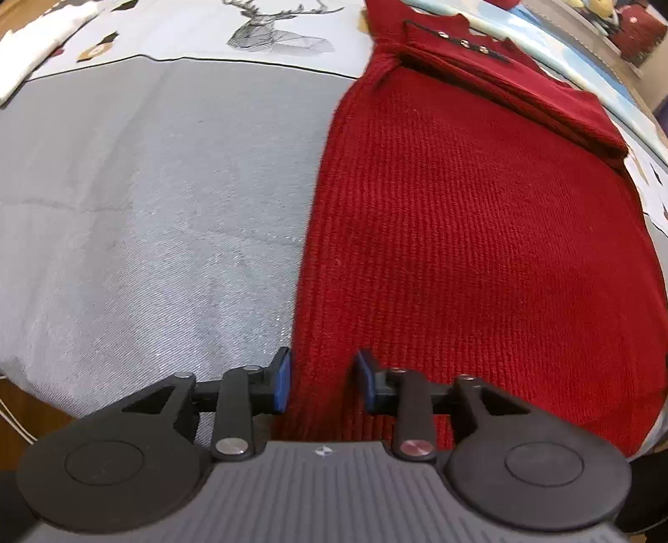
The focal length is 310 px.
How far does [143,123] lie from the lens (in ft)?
0.711

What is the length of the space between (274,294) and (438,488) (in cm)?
14.7

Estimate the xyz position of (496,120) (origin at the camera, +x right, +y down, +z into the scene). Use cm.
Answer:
(17.8, -16.7, 28.4)

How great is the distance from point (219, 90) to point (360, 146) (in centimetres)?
14.6

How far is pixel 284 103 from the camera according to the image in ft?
0.808

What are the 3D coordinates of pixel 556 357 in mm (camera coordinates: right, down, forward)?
(159, 60, 178)

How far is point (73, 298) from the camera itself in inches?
6.08

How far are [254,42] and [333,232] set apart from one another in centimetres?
27.7

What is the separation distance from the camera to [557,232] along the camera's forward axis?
23.4 cm

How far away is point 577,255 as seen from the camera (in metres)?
0.229

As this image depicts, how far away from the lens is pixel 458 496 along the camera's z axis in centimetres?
4.5

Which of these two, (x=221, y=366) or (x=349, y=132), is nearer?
(x=221, y=366)

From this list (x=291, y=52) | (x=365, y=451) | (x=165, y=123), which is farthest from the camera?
(x=291, y=52)

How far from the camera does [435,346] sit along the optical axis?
168 mm

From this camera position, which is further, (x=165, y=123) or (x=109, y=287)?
(x=165, y=123)

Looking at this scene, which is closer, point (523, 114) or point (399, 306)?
point (399, 306)

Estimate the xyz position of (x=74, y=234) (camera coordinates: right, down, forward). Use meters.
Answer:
(-0.188, -0.029, 0.170)

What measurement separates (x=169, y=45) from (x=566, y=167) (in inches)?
19.43

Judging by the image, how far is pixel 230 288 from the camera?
0.585 feet

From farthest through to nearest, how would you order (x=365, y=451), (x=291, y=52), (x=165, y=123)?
(x=291, y=52)
(x=165, y=123)
(x=365, y=451)

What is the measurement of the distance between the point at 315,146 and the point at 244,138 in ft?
0.186

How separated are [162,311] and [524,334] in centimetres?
23.1

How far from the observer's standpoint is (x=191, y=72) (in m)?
0.250
